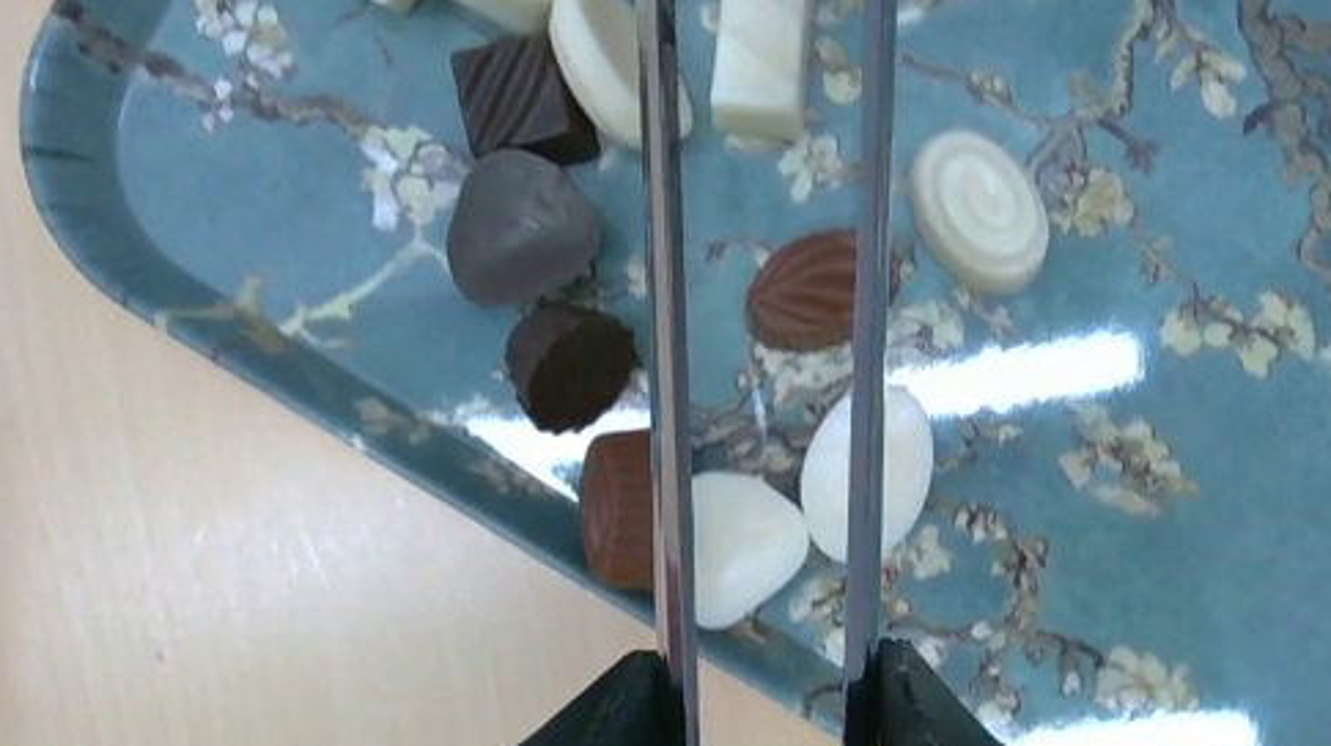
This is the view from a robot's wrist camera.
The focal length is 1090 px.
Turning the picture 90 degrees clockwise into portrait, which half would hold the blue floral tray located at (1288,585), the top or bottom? Bottom.
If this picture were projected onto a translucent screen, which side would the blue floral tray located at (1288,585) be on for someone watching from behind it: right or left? Left.
